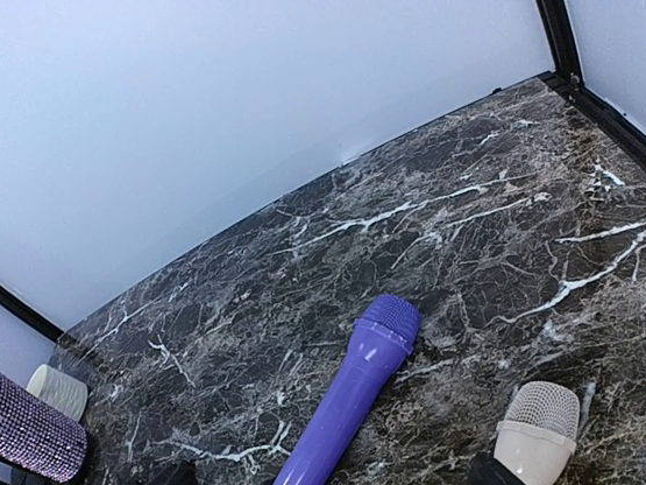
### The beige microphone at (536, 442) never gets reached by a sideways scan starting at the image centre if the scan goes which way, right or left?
Left

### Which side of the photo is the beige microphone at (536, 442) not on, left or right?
Left

